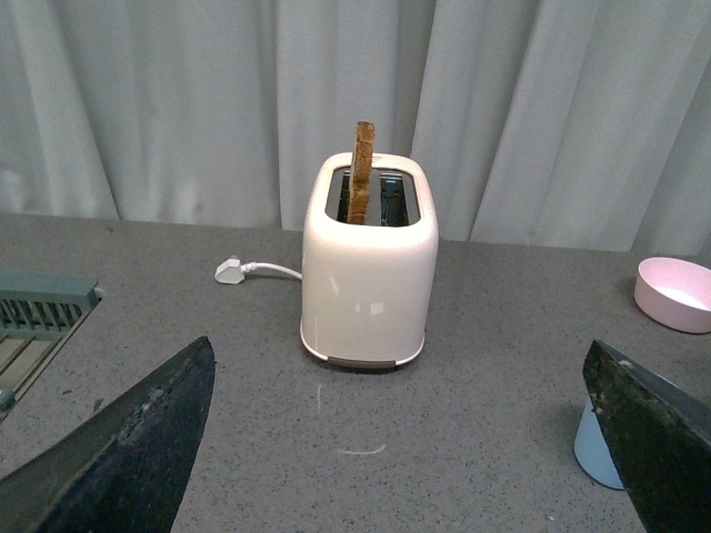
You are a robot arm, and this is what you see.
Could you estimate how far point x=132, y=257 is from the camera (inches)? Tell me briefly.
25 inches, roughly.
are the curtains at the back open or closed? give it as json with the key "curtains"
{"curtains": "closed"}
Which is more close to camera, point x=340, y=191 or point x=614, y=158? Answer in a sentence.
The nearer one is point x=340, y=191.
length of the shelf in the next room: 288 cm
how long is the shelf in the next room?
288 cm
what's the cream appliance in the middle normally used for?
toasting bread
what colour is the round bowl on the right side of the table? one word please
pink
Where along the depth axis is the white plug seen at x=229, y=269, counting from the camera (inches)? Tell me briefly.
Depth: 23 inches.
